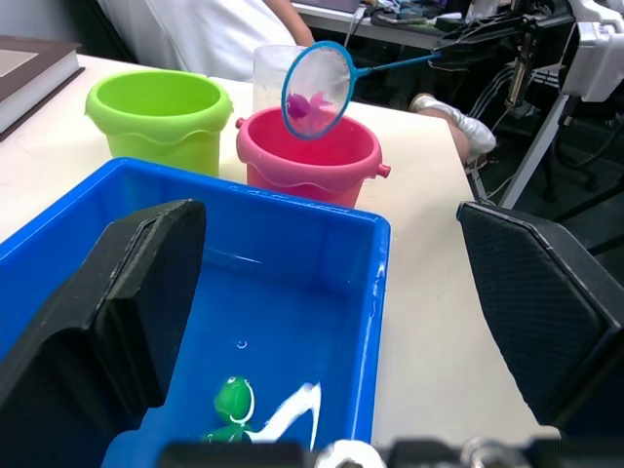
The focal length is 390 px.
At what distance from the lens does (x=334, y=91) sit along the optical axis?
30.2 centimetres

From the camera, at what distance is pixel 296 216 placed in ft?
0.816

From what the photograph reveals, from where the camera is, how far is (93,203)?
0.779 feet

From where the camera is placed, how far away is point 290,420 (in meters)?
0.199

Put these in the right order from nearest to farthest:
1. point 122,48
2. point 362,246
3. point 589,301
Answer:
point 589,301 < point 362,246 < point 122,48

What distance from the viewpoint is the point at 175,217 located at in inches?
2.98

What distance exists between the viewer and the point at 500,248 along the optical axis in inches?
3.13

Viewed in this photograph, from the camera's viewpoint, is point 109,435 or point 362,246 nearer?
point 109,435

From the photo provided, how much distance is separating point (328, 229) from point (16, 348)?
204mm

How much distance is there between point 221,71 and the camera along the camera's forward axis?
2.895ft

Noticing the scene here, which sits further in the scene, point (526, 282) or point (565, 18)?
point (565, 18)

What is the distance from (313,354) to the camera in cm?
23.7

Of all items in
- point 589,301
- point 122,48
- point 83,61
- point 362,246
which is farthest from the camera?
point 122,48

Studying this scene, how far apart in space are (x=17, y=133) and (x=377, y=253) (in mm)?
428

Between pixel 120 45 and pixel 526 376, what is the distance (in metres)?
0.952

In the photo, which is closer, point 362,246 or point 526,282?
point 526,282

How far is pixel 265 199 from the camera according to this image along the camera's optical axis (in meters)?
0.248

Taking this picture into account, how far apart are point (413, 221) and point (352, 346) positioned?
0.225 meters

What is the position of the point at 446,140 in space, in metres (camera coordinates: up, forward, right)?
(0.127, 0.528, 0.191)

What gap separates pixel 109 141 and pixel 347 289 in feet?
0.744

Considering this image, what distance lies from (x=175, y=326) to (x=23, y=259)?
0.172 metres

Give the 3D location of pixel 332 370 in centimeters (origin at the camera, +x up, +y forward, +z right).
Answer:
(-8.1, 22.4, 1.4)

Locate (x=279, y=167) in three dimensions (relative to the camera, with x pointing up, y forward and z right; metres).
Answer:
(0.044, 0.260, -0.020)
